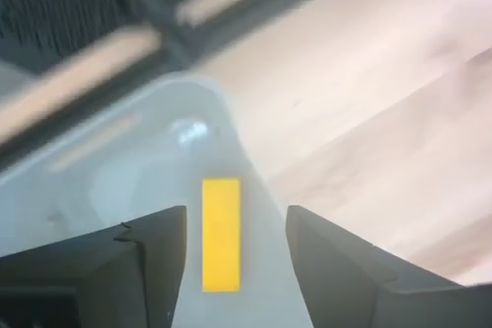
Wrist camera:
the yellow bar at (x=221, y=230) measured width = 1 inch
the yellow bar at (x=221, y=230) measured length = 3 inches
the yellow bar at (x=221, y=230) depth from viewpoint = 8 inches
